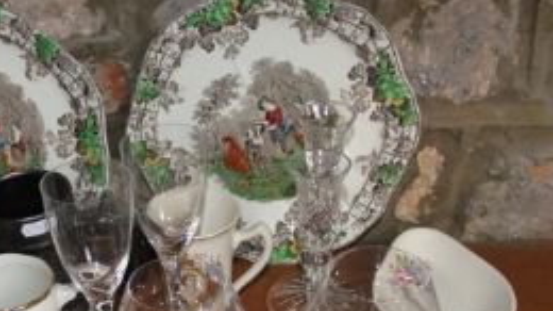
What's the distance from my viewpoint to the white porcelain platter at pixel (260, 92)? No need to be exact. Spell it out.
one thousand one hundred thirty-nine millimetres

